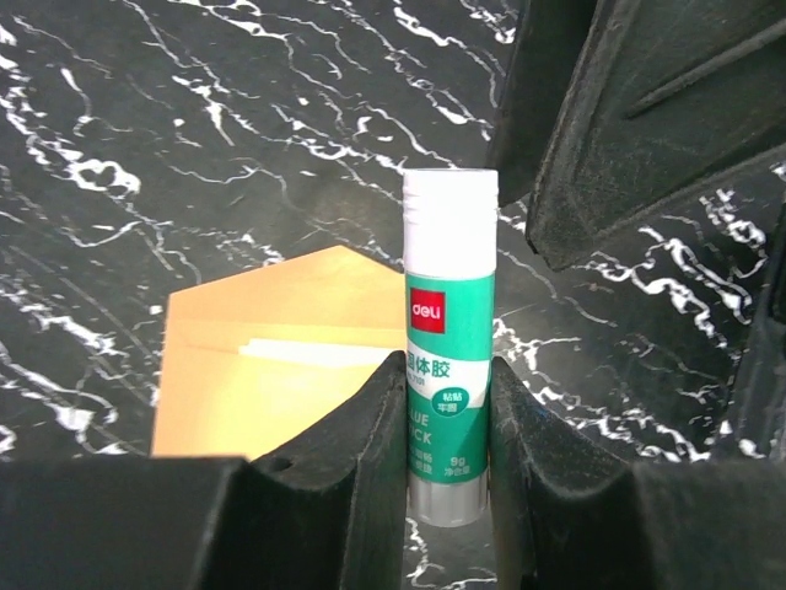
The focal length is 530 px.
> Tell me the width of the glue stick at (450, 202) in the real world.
Around 18 mm across.
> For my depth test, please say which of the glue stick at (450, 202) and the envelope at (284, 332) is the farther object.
The envelope sits farther back.
